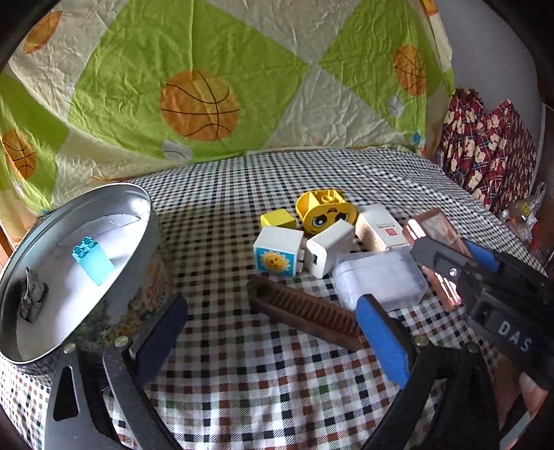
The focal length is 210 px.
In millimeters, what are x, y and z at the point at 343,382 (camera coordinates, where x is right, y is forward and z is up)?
(49, 113, -99)

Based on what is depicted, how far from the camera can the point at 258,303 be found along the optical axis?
0.510ft

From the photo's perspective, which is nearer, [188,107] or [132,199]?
[132,199]

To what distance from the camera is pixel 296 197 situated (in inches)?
11.80

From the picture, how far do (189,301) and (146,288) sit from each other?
4.5 cm

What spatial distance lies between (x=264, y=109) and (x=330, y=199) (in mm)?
276

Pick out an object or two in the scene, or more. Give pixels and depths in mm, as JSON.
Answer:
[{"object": "blue block", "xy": [91, 260], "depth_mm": 158}, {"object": "sun block", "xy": [278, 254], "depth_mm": 177}, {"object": "yellow face block", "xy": [327, 211], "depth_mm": 213}, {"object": "small yellow block", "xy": [278, 218], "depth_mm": 212}, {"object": "brown comb", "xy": [304, 313], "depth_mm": 144}, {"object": "white box", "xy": [381, 226], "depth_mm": 203}]

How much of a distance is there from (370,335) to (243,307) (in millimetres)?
107

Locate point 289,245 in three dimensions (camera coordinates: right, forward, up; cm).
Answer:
(1.6, 17.9, -0.7)

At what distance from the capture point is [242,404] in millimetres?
104

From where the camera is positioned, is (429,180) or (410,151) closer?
(429,180)

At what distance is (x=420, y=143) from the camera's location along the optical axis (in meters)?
0.469

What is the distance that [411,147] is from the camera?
48.2cm

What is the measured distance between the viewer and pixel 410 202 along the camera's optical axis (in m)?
0.292

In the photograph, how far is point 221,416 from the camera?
0.313 feet

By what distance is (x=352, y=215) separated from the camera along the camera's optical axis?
0.729ft

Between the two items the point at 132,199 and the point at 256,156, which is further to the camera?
the point at 256,156

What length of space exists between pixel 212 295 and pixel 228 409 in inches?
3.90
